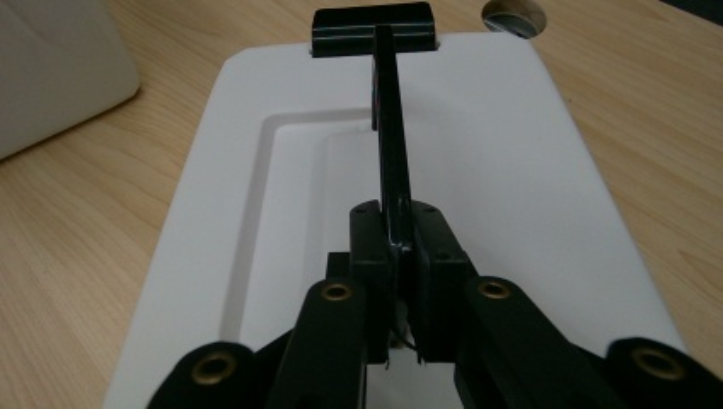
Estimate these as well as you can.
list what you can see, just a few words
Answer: black gripper, black t-shaped object, white board or tray, wooden table, pale panel at the left, round hole or object at the top right
Which sits closer to the camera, the spot at pixel x=159, y=288 or the spot at pixel x=665, y=26, in this frame?
Answer: spot at pixel x=159, y=288
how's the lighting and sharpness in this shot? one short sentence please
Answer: it's a bit dim and slightly soft, but the main things are still easy to make out.
Is the spot at pixel x=43, y=285 located more distant from the camera compared to the spot at pixel x=70, y=171?
Answer: No.
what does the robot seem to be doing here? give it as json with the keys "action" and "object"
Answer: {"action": "holding with the gripper", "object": "black t-shaped tool"}
Now determine: the spot at pixel x=128, y=283 or the spot at pixel x=391, y=145, which is farther from the camera?
Answer: spot at pixel x=128, y=283
Estimate the distance that separates the spot at pixel x=391, y=145 and the spot at pixel x=159, y=288. In meters, please. Leave out the unit.
Answer: 0.101
